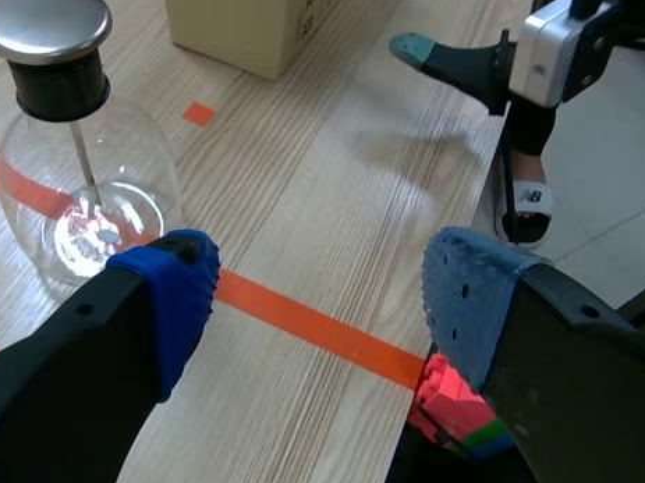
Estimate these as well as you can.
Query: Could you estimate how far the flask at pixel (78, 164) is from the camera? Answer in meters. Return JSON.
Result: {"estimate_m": 0.248}
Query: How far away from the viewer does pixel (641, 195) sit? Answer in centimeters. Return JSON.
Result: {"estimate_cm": 146.4}
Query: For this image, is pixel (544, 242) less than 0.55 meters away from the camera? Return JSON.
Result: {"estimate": false}
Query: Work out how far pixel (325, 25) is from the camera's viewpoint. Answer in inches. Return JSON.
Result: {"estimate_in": 18.2}
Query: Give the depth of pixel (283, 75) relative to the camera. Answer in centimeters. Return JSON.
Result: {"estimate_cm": 42.4}
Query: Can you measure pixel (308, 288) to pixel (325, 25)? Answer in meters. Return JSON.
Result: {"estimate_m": 0.251}
